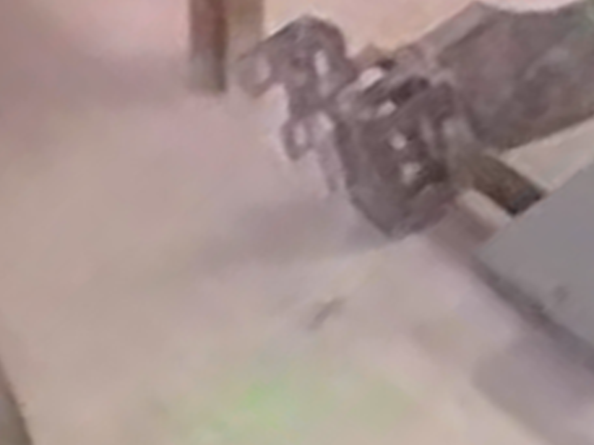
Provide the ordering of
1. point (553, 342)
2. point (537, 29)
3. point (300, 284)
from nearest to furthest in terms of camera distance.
point (553, 342)
point (300, 284)
point (537, 29)

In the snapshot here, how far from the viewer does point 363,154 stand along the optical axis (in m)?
1.739

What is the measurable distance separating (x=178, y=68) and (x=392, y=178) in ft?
1.209

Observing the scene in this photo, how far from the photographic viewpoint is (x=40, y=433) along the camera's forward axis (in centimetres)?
150.4

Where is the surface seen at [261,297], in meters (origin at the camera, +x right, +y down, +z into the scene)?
(-0.032, 0.069, 1.657)

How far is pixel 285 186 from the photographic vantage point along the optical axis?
1.765 metres

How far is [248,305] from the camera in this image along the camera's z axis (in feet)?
5.369

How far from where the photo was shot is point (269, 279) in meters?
1.690

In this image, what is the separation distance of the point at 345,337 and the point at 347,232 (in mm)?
166

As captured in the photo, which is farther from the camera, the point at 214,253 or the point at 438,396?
the point at 214,253

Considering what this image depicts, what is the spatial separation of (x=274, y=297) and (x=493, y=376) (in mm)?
222

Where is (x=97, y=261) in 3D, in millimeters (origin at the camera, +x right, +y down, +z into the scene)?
(-183, 37, 1713)

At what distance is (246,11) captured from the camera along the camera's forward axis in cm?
190.0

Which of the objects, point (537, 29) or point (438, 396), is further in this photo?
point (537, 29)

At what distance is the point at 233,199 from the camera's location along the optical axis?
1.829m

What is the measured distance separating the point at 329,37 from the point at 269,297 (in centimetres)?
24.3

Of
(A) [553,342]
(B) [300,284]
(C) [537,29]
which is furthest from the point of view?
(C) [537,29]

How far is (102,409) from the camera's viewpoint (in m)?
1.522

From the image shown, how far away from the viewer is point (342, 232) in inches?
68.13

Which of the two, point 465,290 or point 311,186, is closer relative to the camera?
point 465,290

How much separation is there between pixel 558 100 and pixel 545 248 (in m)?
0.377

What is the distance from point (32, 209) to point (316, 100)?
32.5 cm

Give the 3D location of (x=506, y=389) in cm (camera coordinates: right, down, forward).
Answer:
(17.9, 14.3, 154.4)
